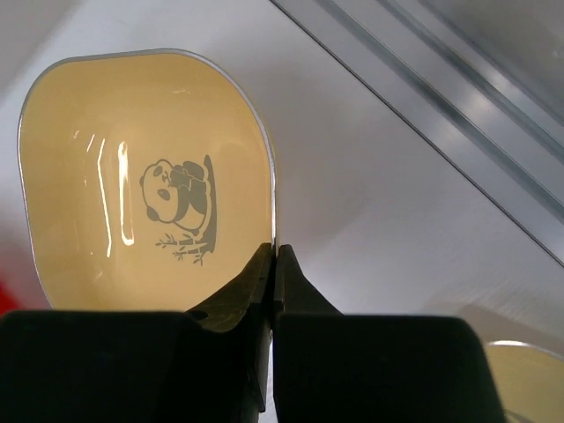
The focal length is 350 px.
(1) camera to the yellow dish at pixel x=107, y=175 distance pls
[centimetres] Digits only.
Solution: 20.5
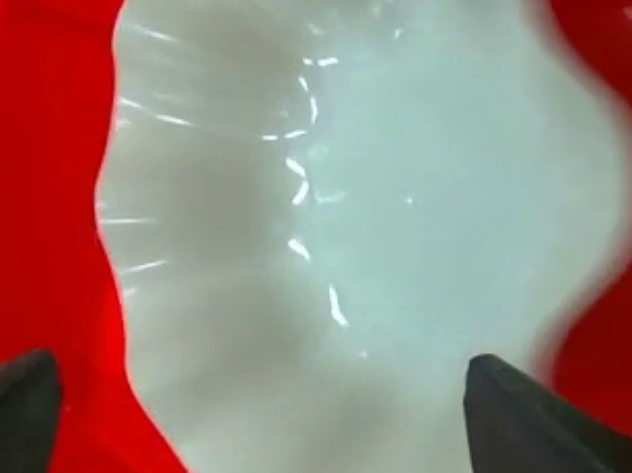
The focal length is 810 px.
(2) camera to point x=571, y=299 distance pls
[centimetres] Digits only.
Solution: 19.6
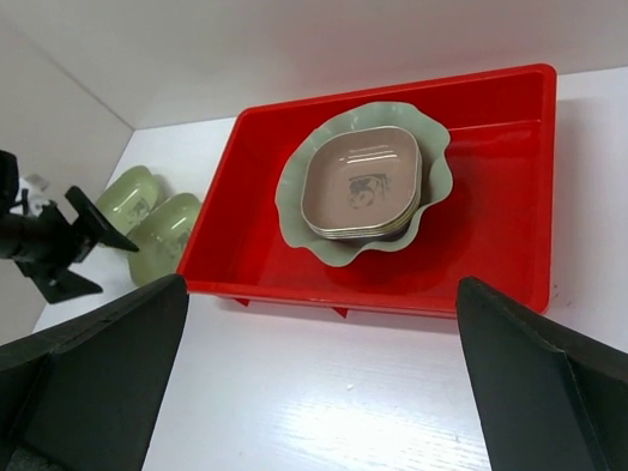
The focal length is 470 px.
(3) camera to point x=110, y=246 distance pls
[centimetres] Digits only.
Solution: 63.9
